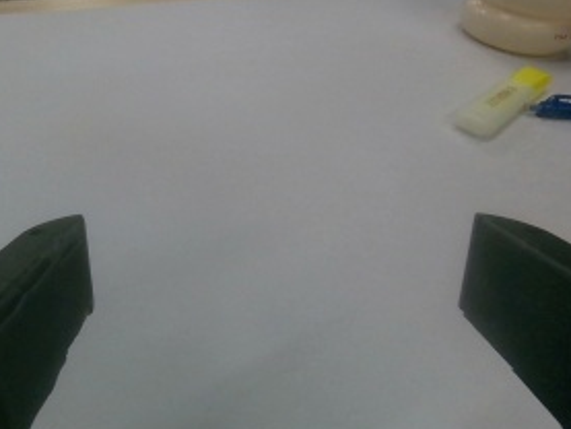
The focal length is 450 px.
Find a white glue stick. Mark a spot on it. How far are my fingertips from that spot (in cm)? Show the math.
Where the fingertips would meet: pixel (271, 238), depth ≈ 11.4 cm
White glue stick: pixel (489, 112), depth ≈ 28.9 cm
Forward = object depth - fingertip depth = 28.9 - 11.4 = 17.5 cm
Right of the fingertips ≈ 15.6 cm
Down from the fingertips ≈ -7.0 cm
Straight-line distance = √(forward² + right² + down²) = √(17.5² + 15.6² + (-7.0)²) = 24.5 cm
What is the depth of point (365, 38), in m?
0.397
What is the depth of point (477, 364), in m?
0.168
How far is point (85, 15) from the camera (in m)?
0.374
